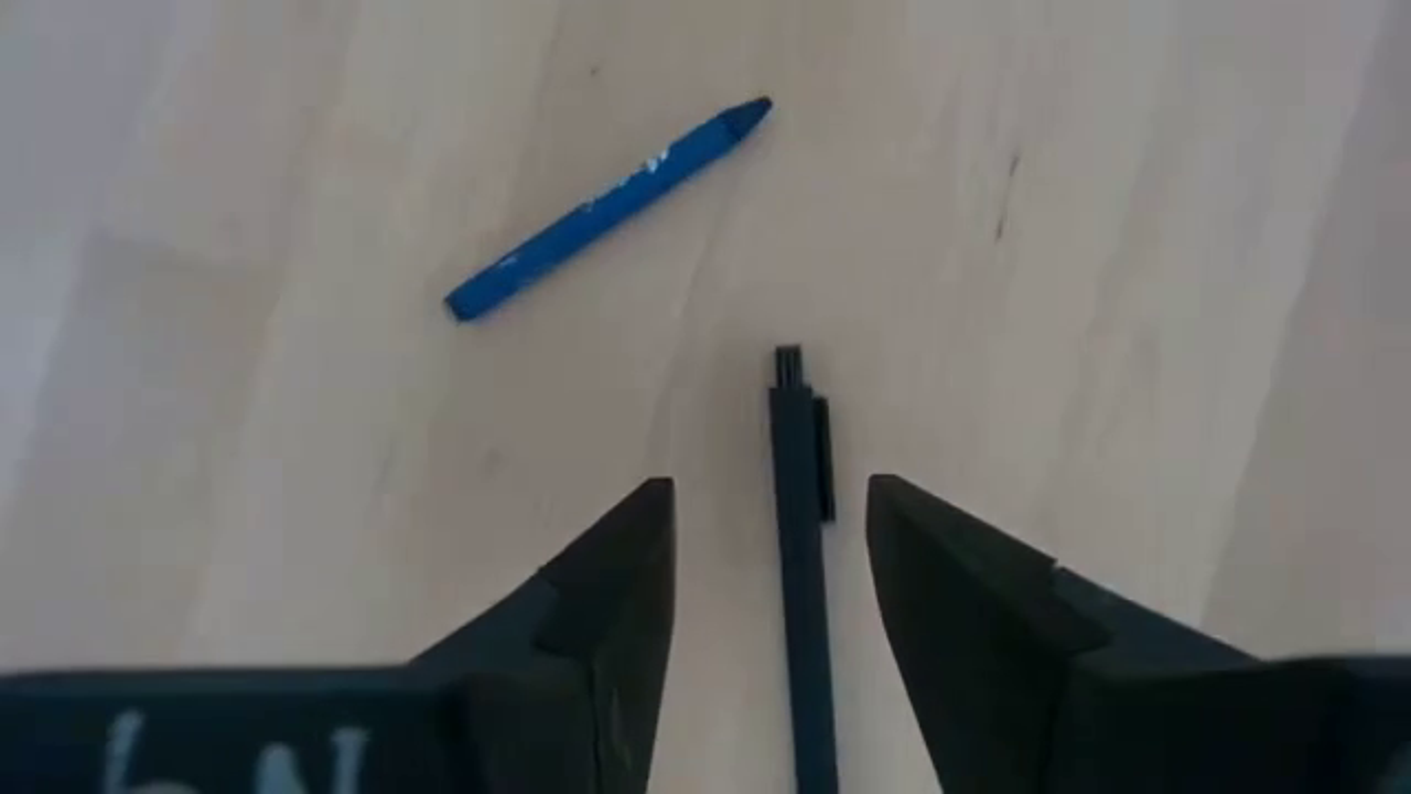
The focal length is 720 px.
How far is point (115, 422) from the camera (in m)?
0.170
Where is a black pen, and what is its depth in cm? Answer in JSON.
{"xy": [799, 550], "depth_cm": 16.5}
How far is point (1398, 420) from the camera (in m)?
0.172
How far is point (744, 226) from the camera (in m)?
0.170
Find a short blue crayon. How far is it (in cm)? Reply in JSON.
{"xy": [607, 208], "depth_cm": 16.7}
